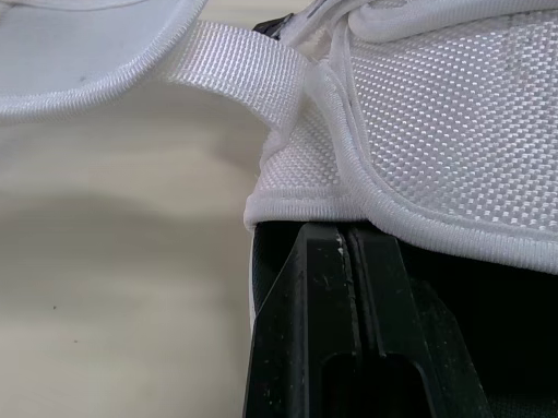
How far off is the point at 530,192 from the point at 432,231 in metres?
0.017

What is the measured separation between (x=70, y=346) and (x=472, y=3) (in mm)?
121

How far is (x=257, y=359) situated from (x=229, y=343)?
0.046 meters

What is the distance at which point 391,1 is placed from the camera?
0.095 metres

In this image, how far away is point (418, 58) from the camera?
8.8 centimetres

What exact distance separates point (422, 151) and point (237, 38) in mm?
52

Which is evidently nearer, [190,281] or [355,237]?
[355,237]

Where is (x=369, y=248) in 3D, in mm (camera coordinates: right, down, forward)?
(15, 6, 69)

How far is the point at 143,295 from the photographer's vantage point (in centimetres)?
11.7

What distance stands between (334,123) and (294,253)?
0.100 ft

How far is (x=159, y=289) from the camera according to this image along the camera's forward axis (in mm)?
117

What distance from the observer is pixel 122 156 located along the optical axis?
15.6 centimetres

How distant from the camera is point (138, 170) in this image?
15.0cm

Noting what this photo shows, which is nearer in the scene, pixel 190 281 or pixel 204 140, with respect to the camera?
pixel 190 281

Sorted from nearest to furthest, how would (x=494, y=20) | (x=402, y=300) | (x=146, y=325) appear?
(x=402, y=300) → (x=494, y=20) → (x=146, y=325)

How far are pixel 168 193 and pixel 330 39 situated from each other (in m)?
0.070

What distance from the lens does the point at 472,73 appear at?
0.080 meters

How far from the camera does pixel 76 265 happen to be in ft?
0.416

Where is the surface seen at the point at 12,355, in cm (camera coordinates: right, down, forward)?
(-6.7, 3.7, 11.1)

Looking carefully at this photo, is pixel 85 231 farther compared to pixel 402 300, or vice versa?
pixel 85 231

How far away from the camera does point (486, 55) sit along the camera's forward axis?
0.265 feet

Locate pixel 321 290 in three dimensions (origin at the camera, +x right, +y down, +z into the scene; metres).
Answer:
(0.006, 0.012, 0.062)

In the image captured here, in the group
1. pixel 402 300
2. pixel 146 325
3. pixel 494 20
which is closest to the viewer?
pixel 402 300
